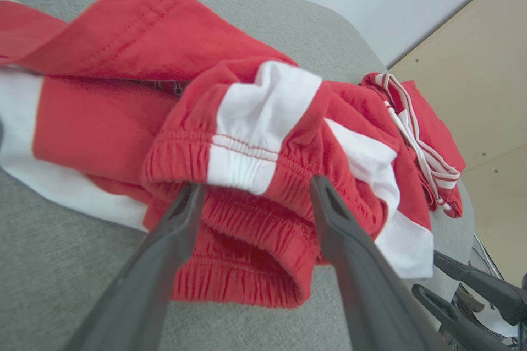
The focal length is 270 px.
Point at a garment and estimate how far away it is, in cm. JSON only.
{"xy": [143, 102], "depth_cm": 11.2}
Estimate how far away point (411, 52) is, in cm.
115.1
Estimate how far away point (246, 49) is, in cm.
13.0
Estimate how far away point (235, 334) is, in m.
0.125
